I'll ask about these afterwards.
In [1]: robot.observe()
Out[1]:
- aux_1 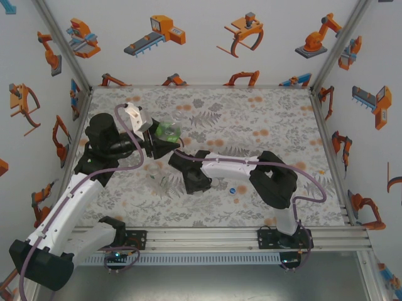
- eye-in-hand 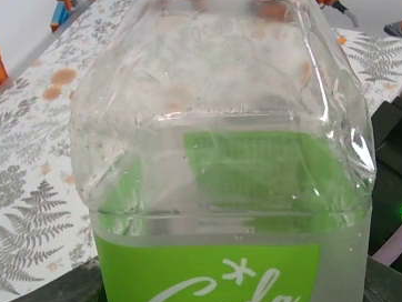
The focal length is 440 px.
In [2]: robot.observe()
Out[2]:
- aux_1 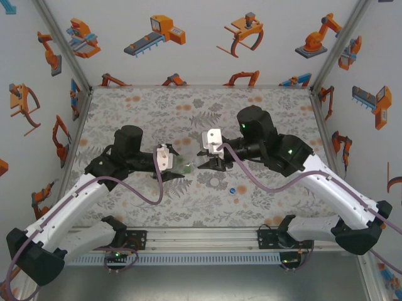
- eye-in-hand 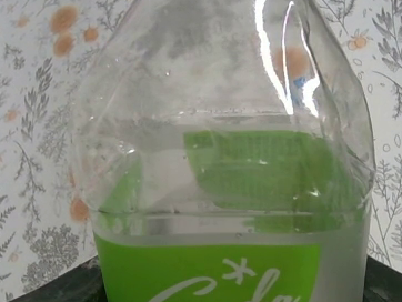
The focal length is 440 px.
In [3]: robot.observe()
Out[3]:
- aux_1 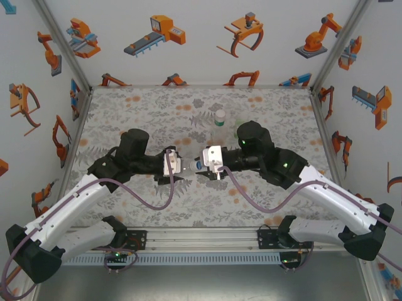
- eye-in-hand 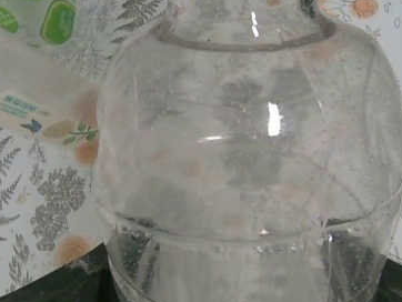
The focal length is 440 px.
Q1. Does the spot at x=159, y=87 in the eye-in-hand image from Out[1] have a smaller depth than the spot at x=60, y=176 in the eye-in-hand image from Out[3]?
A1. yep

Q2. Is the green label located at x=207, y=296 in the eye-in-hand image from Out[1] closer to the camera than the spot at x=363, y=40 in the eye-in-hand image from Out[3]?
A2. yep

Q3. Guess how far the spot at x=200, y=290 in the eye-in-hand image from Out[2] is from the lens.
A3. 73 mm

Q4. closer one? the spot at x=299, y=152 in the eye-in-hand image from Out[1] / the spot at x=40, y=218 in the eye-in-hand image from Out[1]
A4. the spot at x=299, y=152 in the eye-in-hand image from Out[1]

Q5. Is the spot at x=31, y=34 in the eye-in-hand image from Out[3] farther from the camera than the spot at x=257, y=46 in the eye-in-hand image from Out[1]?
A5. yep

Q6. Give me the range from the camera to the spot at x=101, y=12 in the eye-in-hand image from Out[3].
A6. 476 mm

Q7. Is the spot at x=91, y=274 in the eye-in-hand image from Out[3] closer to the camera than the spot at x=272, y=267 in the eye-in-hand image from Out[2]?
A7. nope

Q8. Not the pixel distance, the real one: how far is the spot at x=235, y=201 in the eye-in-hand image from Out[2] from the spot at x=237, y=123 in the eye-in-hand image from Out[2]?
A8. 13 mm

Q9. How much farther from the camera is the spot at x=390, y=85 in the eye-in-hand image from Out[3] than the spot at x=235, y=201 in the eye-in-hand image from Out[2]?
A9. 266 mm

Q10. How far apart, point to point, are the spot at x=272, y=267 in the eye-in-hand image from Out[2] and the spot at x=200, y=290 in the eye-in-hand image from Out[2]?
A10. 13 mm

